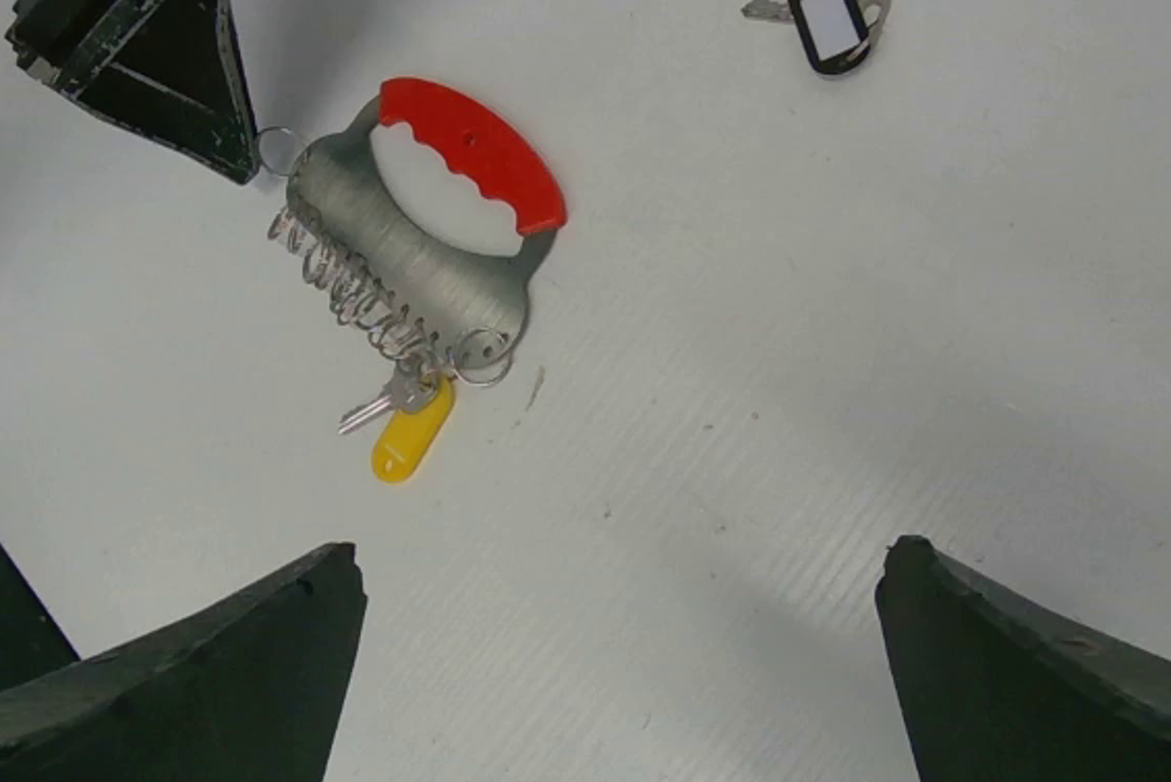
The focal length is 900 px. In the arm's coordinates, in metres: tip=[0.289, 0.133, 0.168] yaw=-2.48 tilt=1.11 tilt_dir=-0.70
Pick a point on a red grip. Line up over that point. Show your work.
Red grip: pixel (459, 127)
Going straight down, the gripper lands at: (809, 592)
Error right in the picture ≈ -0.137 m
Error up in the picture ≈ 0.194 m
Picture right, in the arm's axes = (cos(yaw), sin(yaw)) = (cos(-2.48), sin(-2.48)) = (-0.789, -0.614)
Picture up, in the arm's axes = (-sin(yaw), cos(yaw)) = (0.614, -0.789)
Move = error right × picture right + error up × picture up = -0.137 × (-0.789, -0.614) + 0.194 × (0.614, -0.789) = (0.227, -0.069) m
New position = tip + move = (0.289, 0.133) + (0.227, -0.069) = (0.516, 0.064) m
Distance to move = √(0.227² + (-0.069)²) = 0.237 m
Already lined up (within 0.02 m)? 0.237 ≥ 0.02, so no
